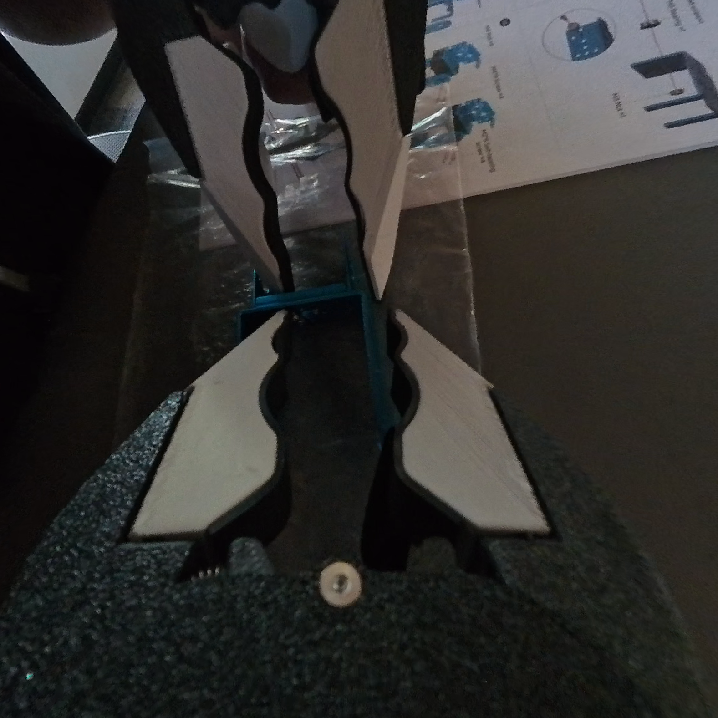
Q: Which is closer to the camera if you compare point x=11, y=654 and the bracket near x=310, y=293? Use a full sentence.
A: Of point x=11, y=654 and the bracket near x=310, y=293, the lower depth value goes to point x=11, y=654.
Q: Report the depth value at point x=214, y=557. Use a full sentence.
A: The depth of point x=214, y=557 is 0.065 m.
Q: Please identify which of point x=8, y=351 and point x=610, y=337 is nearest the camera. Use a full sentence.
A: Checking point x=8, y=351 against point x=610, y=337, the one with less depth is point x=610, y=337.
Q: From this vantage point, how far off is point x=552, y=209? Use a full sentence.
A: Point x=552, y=209 lies at roughly 0.168 m from the camera.
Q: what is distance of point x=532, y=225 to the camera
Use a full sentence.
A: Along the camera's viewing axis, point x=532, y=225 is 0.168 m out.
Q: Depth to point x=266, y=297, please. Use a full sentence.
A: The z-distance from the camera to point x=266, y=297 is 0.162 m.
